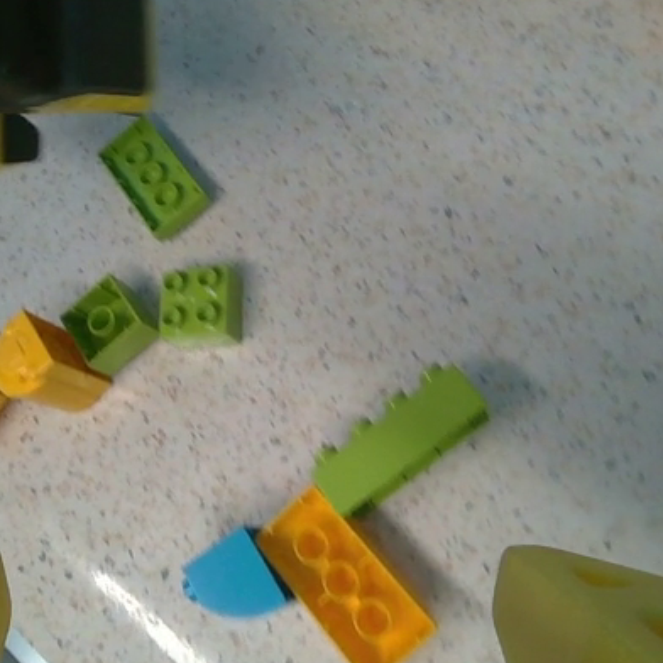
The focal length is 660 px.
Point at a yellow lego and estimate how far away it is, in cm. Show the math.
Position in the image: (317, 553)
Endpoints: (283, 512), (403, 657)
Apparent size = sqrt((403 - 283)^2 + (657 - 512)^2) = 188 px
Real size ≈ 6.2 cm
Distance from the camera = focal length * real size / apparent size = 660 * 6.2 / 188 = 21.8 cm
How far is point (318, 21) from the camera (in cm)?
32.8
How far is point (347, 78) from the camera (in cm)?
31.3
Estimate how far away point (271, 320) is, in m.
0.292
